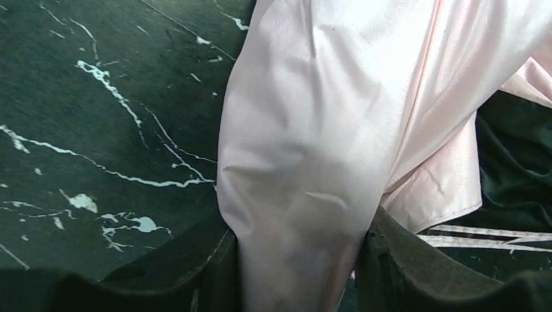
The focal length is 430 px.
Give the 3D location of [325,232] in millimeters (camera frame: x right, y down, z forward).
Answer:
(13, 19, 109)

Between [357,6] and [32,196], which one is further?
[32,196]

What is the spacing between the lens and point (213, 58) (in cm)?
14.8

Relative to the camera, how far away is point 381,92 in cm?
10.7

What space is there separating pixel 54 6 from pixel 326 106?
0.307 ft

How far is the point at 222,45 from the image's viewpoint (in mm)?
147

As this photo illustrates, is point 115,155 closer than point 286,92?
No

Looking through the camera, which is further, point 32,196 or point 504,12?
point 32,196

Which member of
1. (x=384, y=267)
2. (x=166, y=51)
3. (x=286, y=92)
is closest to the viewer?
(x=384, y=267)

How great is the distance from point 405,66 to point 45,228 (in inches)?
5.15

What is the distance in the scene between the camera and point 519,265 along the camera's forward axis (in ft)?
0.645

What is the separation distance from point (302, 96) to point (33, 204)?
105mm

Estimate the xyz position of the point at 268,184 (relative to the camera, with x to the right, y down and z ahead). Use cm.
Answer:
(-0.2, 0.7, 10.7)

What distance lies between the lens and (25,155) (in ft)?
0.480

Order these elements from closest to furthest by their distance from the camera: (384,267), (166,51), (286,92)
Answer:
(384,267), (286,92), (166,51)

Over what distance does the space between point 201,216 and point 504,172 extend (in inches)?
4.89

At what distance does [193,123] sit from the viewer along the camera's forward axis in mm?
152

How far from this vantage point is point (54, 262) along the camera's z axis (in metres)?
0.158

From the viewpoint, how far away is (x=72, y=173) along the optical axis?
150 millimetres

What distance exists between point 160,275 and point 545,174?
16.7 centimetres

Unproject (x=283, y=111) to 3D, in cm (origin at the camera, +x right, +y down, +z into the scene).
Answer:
(0.2, -1.1, 10.5)

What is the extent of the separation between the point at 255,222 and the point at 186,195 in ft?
0.186

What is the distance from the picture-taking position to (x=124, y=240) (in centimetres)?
16.0
